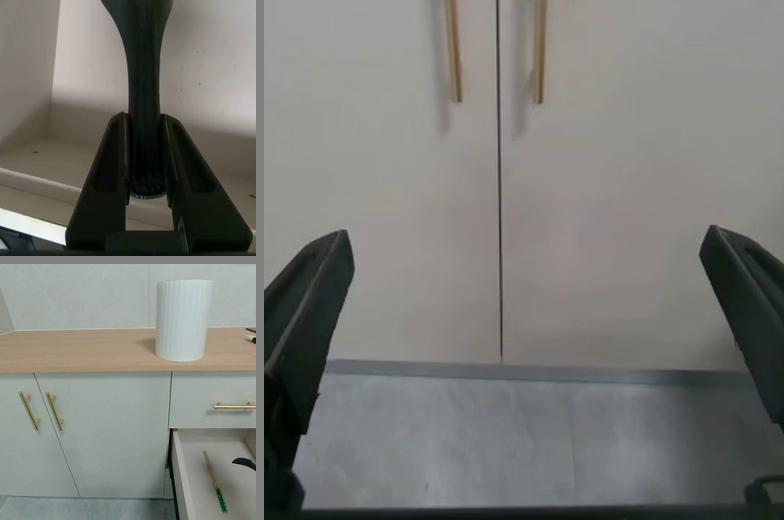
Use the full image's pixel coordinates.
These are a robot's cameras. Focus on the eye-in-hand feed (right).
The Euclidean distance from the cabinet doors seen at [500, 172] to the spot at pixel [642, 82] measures 6.6 inches.
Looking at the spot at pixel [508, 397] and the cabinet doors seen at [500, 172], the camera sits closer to the cabinet doors seen at [500, 172].
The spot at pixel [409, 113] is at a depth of 18.8 inches.
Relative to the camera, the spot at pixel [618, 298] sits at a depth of 25.7 inches.
